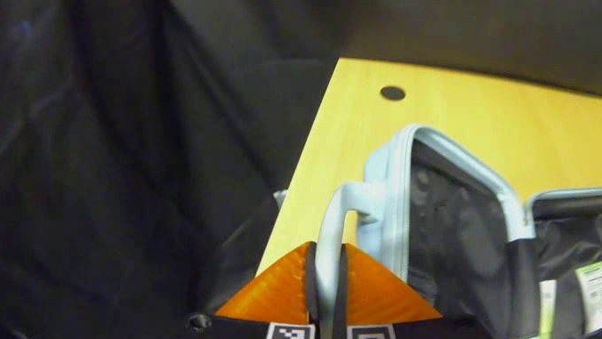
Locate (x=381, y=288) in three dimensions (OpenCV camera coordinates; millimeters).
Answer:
(30, 54, 99)

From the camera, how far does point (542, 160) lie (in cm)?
37.8

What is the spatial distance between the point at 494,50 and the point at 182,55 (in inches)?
28.65

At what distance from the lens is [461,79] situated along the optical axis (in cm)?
54.3

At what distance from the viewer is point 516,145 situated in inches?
16.22

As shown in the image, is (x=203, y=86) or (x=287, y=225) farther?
(x=203, y=86)

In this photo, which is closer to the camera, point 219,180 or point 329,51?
point 329,51

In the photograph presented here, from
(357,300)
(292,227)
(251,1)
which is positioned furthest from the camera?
(251,1)

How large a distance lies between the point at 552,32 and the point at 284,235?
2.358 feet

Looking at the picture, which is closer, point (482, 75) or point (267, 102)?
point (482, 75)

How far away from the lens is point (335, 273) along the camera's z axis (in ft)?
0.395

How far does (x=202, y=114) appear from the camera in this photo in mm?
706

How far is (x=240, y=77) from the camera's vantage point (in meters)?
0.692

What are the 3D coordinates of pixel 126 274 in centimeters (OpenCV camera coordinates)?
(-37.4, 26.5, 48.7)

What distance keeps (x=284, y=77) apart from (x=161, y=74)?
1.042 ft

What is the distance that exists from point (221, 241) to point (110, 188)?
0.524 meters

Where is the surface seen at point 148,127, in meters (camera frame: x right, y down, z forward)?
(-0.331, -0.090, 0.545)

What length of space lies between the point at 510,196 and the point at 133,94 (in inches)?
26.20

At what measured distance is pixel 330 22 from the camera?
551mm

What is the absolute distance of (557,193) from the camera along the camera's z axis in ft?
0.896

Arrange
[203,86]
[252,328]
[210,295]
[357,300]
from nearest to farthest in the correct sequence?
[252,328] < [357,300] < [203,86] < [210,295]

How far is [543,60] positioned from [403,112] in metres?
0.408

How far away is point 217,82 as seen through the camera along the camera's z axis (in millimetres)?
686
